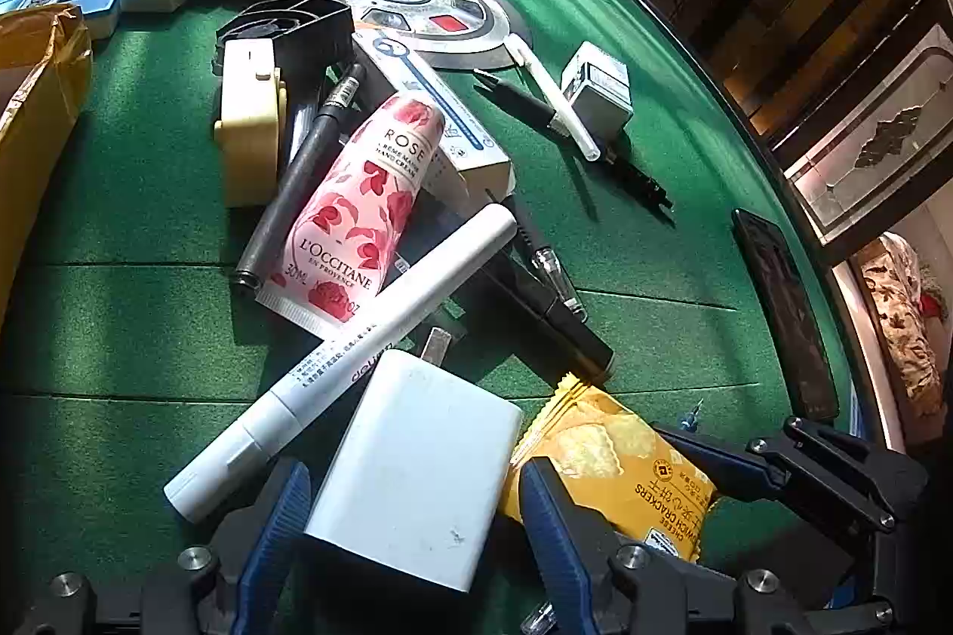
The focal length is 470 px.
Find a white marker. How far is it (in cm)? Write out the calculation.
Pixel: (345, 364)
Edge pixels: (325, 341), (359, 379)
Span in pixels = √((359 − 325)² + (379 − 341)²) = 51 px
Physical span ≈ 1.2 cm
Distance = focal length × physical span ÷ span in pixels = 470 × 1.2 ÷ 51 = 11.1 cm
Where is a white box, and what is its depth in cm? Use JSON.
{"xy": [471, 137], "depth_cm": 13.5}
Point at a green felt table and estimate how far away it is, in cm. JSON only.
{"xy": [134, 319], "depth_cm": 11.6}
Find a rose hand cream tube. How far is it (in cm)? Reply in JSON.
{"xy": [361, 206], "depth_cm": 11.6}
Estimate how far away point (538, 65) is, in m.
0.203
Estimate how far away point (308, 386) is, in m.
0.105
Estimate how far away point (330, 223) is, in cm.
11.4
